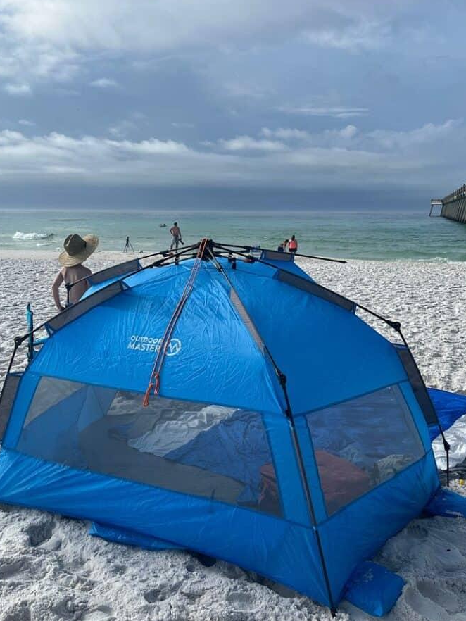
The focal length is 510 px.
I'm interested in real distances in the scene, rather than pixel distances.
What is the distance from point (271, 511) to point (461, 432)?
8.94 ft

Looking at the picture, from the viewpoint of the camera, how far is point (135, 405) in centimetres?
389

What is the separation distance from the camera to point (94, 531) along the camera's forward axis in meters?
3.49

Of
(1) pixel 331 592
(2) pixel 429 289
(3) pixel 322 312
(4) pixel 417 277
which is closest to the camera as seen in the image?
(1) pixel 331 592

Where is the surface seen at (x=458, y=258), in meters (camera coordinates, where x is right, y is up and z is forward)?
(12.53, 2.88, 28.31)

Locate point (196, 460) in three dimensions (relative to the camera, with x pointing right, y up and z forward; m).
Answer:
(-0.27, -1.08, 3.73)

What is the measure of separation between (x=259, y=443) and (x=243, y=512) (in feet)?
1.41

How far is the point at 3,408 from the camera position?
388 centimetres

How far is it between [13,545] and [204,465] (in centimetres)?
132

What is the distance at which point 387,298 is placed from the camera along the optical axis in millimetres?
12184

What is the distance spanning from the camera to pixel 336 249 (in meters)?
37.7

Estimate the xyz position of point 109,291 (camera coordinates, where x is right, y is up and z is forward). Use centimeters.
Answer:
(-94, 14, 390)

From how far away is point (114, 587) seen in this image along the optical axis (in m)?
3.06

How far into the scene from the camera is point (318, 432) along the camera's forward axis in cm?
339

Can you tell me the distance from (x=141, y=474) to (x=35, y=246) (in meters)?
36.5

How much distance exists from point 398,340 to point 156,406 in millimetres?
5873

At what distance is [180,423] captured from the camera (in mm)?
3766

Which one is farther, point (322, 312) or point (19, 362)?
point (19, 362)

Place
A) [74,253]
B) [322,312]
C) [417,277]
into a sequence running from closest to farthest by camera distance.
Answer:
[322,312], [74,253], [417,277]

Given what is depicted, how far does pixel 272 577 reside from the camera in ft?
10.1

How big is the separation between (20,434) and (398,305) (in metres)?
9.12

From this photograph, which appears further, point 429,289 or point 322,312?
point 429,289

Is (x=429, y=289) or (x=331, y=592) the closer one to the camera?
(x=331, y=592)
